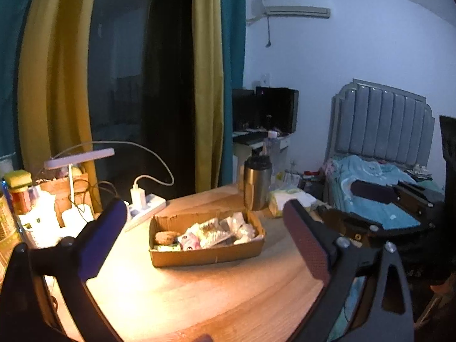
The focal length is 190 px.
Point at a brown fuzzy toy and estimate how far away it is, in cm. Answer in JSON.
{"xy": [164, 238], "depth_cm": 40.3}
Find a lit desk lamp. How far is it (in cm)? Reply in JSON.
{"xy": [79, 157], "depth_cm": 32.2}
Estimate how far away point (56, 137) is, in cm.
51.7
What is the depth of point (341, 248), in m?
0.062
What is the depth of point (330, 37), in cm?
155.5
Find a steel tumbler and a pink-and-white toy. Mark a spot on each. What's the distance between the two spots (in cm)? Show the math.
Steel tumbler: pixel (256, 182), depth: about 55.7 cm
Pink-and-white toy: pixel (188, 240), depth: about 41.7 cm
Offset across the image: about 22.6 cm
Depth offset = 55.7 - 41.7 = 14.0 cm
Distance = sqrt(offset across the image^2 + depth offset^2) = sqrt(22.6^2 + 14.0^2) = 26.6 cm
